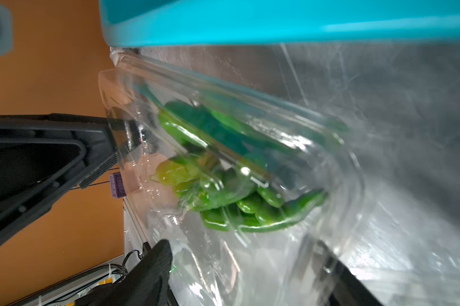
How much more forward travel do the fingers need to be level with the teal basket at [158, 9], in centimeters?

about 3 cm

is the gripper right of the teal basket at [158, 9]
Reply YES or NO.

YES

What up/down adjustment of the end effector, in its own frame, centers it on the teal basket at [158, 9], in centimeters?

up: 10 cm

